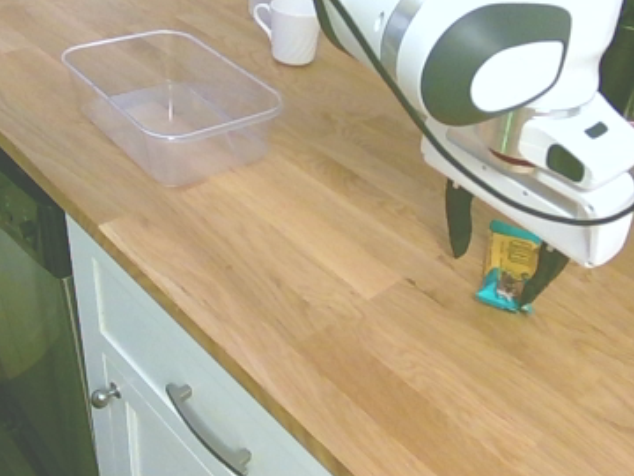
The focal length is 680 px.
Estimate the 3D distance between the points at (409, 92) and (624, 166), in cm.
17.5
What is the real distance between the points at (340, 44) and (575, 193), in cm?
20.7
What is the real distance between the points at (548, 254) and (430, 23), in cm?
25.6
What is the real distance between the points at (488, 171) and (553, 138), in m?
0.096
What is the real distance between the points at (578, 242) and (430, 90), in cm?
20.1
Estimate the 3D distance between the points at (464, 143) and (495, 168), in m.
0.039
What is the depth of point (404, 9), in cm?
43.5
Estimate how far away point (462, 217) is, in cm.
65.3
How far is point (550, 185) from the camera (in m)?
0.539
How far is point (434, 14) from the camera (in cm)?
41.7
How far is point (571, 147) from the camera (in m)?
0.490
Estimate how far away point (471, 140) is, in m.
0.591
